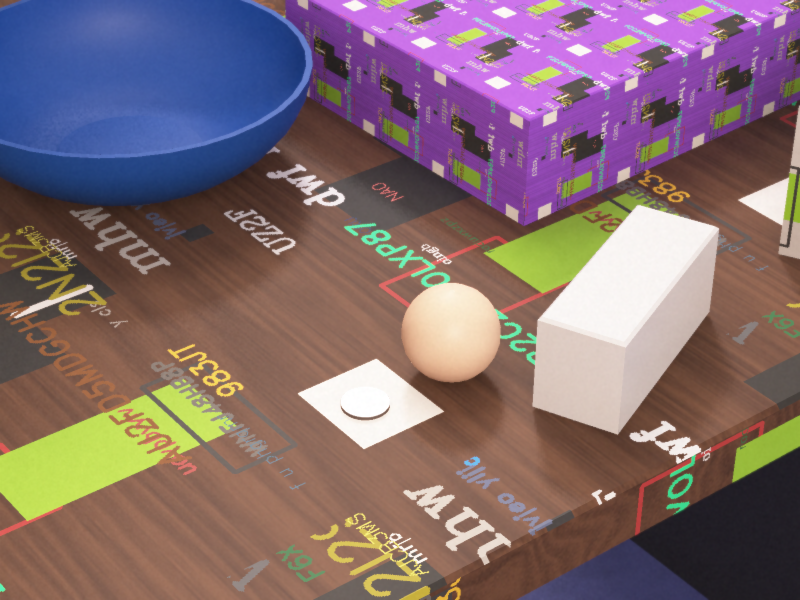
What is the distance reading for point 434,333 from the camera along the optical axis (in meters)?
0.77

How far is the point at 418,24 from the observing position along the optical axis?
3.080ft

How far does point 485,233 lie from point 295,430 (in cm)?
16.6

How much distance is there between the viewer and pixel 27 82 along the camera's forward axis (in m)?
0.96

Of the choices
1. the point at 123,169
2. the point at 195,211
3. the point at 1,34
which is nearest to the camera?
the point at 123,169

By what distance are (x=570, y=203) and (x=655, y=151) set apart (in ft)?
0.18

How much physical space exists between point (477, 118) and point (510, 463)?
20.0cm

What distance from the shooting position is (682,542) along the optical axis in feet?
6.25

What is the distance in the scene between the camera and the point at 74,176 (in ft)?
2.78

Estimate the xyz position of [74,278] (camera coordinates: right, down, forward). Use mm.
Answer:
(-141, -9, 855)

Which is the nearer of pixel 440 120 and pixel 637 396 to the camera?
pixel 637 396

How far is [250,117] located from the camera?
3.122ft

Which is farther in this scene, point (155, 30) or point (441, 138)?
point (155, 30)

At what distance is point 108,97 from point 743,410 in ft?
1.22

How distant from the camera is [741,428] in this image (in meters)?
0.77

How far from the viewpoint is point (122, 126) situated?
95.9 cm

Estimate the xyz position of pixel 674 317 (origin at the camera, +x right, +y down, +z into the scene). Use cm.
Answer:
(11.0, 0.7, 79.0)
